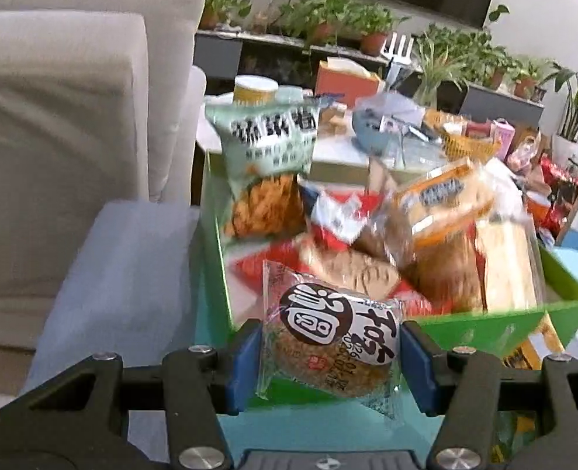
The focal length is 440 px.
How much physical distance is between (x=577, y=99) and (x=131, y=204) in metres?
2.79

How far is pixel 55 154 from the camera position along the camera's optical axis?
33.2 centimetres

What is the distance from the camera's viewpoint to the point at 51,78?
0.26 m

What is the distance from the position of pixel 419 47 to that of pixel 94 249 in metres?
2.24

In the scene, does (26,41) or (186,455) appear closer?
(186,455)

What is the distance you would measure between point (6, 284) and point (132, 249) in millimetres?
390

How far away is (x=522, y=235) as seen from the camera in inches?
11.58

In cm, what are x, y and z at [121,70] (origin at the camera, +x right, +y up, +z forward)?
(-11.8, 11.3, 27.3)

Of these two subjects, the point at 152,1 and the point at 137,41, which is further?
the point at 152,1

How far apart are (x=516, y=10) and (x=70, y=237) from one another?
8.571 ft

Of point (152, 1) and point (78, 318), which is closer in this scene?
point (78, 318)

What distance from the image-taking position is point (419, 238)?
0.24 metres

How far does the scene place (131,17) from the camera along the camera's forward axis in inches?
11.37

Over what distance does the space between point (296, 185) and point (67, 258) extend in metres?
0.37

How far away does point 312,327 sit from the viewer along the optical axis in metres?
0.13

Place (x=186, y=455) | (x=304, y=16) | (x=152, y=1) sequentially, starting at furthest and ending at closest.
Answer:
(x=304, y=16)
(x=152, y=1)
(x=186, y=455)

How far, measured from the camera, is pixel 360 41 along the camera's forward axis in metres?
2.04

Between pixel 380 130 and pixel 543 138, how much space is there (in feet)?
6.34

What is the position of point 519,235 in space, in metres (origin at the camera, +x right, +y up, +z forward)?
(0.170, -0.001, 0.293)

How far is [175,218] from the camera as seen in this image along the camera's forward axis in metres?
0.35

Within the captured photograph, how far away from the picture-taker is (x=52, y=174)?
355mm

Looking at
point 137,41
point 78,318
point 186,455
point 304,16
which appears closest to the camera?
point 186,455

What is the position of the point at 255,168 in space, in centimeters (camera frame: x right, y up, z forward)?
(-2.0, 3.9, 25.4)
